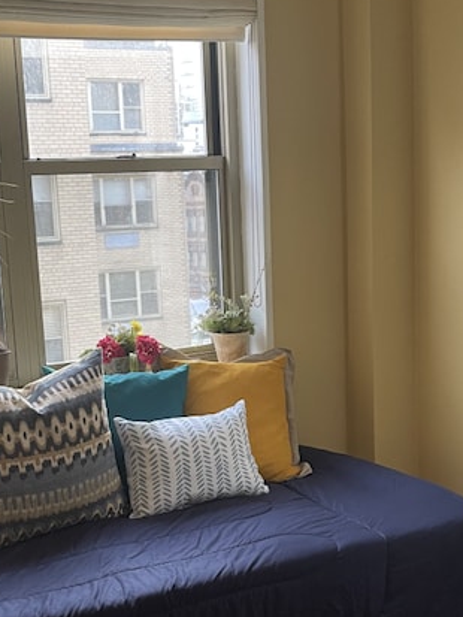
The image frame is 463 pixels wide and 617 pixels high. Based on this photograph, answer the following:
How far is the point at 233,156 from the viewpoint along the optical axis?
356 cm

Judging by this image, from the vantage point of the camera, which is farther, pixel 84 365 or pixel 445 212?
pixel 445 212

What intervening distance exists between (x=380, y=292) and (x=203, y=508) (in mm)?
1228

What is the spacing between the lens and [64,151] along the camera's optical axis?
3.24 m

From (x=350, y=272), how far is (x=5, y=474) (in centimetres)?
166

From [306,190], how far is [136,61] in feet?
2.51

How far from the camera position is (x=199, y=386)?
309cm

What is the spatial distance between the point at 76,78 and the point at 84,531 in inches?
60.6

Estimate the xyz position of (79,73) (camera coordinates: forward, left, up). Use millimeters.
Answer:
(3276, 511, 785)

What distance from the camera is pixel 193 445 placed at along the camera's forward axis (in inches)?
111

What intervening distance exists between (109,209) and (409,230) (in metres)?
1.14

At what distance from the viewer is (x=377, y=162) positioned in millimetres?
3556

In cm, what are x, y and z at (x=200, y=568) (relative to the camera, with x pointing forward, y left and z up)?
(235, 8, -65)

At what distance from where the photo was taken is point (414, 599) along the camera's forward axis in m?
2.55

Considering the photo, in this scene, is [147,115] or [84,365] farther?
[147,115]

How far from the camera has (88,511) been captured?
267 cm

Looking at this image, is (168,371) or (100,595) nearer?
(100,595)

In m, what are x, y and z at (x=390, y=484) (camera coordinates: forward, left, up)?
(2.90, -0.48, -0.54)

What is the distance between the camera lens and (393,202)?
11.8 feet

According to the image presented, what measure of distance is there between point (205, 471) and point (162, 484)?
0.14 meters

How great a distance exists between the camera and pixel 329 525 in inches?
103

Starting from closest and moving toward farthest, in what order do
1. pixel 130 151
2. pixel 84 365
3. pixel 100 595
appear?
pixel 100 595
pixel 84 365
pixel 130 151

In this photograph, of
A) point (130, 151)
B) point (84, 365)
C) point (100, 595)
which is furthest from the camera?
point (130, 151)
